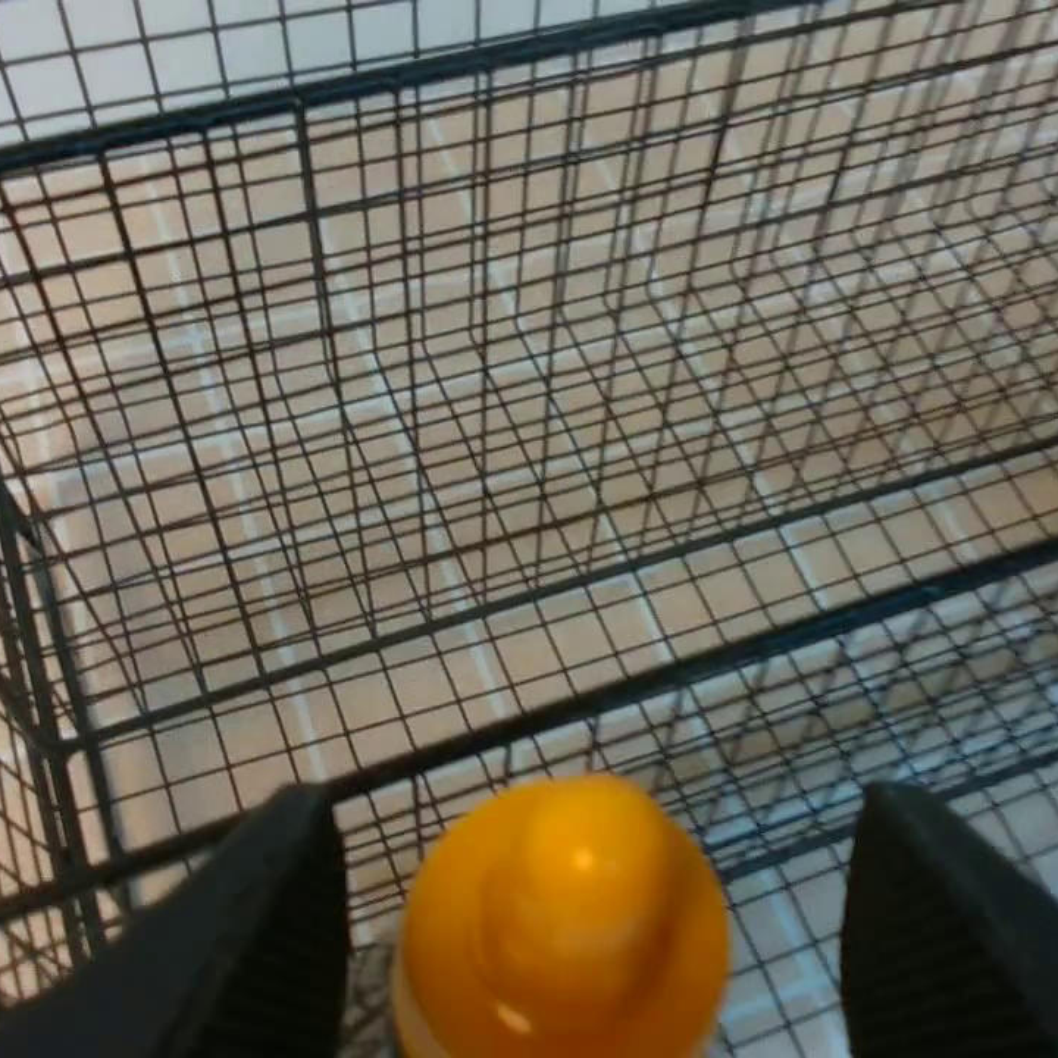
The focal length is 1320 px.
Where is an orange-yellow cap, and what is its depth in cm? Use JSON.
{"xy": [563, 920], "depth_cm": 10.4}
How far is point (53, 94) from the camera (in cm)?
40.9
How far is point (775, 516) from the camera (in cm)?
38.2
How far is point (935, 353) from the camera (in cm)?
41.9
